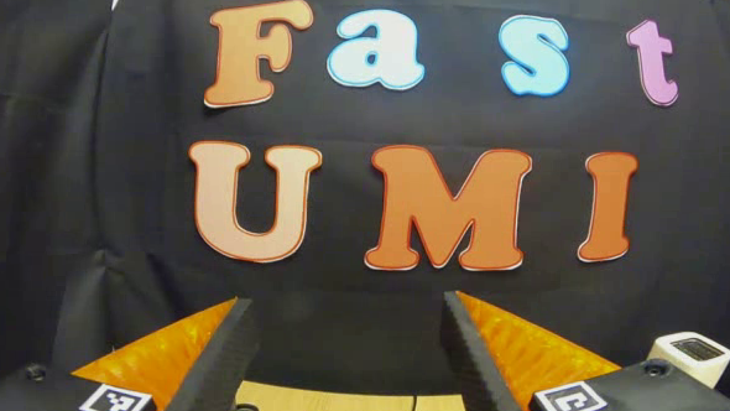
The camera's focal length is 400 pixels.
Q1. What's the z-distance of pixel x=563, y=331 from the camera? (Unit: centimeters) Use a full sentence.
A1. Pixel x=563, y=331 appears at a camera distance of 84.7cm.

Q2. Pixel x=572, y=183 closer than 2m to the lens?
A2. Yes.

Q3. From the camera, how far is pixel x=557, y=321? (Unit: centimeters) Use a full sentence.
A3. In camera coordinates, pixel x=557, y=321 has a depth of 84.7cm.

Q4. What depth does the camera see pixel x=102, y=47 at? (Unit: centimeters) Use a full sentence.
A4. Along the camera's viewing axis, pixel x=102, y=47 is 84.9cm out.

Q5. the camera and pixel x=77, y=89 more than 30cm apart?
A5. Yes.

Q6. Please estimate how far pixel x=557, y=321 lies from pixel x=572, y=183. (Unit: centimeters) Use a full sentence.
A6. The Euclidean distance from pixel x=557, y=321 to pixel x=572, y=183 measures 37.6cm.

